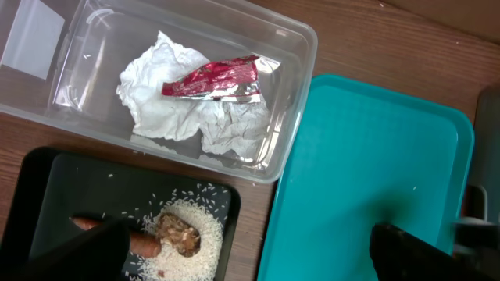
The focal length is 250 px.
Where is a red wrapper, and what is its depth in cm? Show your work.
Pixel: (223, 81)
Edge pixels: (210, 62), (210, 99)
Apparent span = 99 - 62 = 37 px
True span ≈ 4.7 cm
Distance = focal length × true span / apparent span = 250 × 4.7 / 37 = 31.8 cm
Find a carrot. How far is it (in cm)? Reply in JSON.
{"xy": [144, 244], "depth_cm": 33.9}
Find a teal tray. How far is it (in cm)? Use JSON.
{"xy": [377, 168], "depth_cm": 40.5}
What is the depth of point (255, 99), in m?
0.350
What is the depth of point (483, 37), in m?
0.436
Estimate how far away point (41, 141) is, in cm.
34.2
